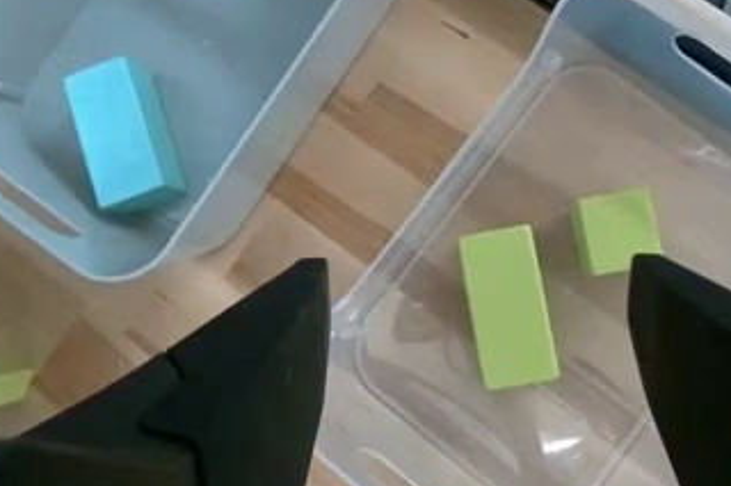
Let me know the length of the light blue block at (117, 112). (in meters) Leave out the unit. -> 0.065
narrower than 0.02m, the light blue block at (117, 112)? Reply YES or NO. -> NO.
Verify: width of the green block at (512, 343) > 0.04m? Reply YES or NO. -> NO.
How long does the green block at (512, 343) measure from end to end, in meters? Leave out the unit. -> 0.060
How far off is the green block at (512, 343) from whoever took this picture, in meters? Leave out the unit. -> 0.287
